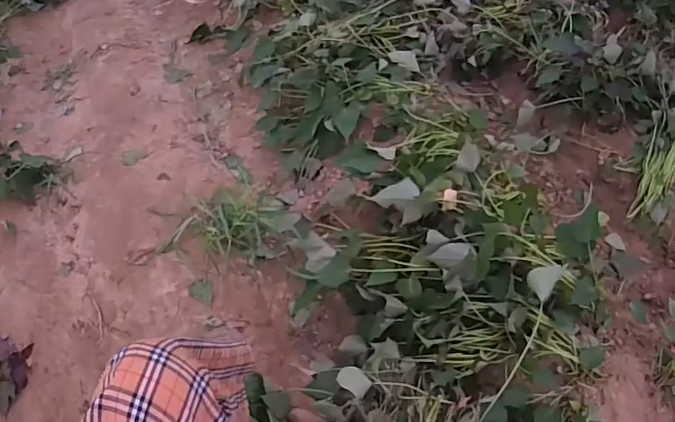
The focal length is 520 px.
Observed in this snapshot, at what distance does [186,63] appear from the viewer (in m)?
1.45

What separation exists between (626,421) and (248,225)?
0.74m

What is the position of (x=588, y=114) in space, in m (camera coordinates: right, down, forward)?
(0.579, -0.253, 1.123)

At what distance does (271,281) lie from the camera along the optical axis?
0.99m

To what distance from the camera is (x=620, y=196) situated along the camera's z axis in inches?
41.61

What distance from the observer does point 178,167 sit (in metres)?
1.12

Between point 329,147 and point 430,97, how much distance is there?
24.7cm

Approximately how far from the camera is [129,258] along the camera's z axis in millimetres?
959

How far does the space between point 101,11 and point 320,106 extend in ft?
3.49

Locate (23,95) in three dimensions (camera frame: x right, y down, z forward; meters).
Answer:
(-0.897, -0.378, 1.279)

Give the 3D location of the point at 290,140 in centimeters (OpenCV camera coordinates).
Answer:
(-10.3, -15.5, 112.5)

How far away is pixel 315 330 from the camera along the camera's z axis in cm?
94.3

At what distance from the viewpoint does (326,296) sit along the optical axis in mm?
988

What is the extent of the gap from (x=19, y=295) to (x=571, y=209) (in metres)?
1.18

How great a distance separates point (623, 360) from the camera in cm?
75.1

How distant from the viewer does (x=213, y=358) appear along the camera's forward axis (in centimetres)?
52.8
